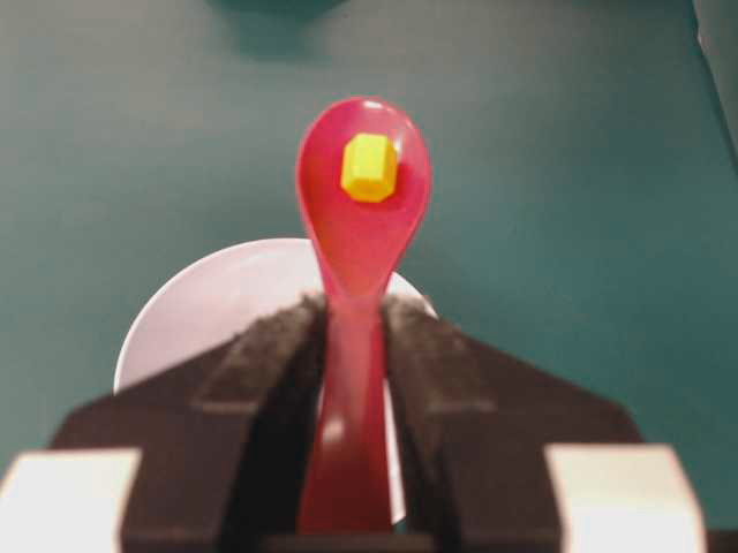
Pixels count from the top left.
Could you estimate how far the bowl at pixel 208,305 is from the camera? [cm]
37.4 cm
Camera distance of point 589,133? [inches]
21.3 in
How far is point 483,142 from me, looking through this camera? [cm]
52.2 cm
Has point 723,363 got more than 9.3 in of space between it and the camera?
yes
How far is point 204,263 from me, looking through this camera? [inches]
14.1 in
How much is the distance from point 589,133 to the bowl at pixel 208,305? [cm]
31.6 cm
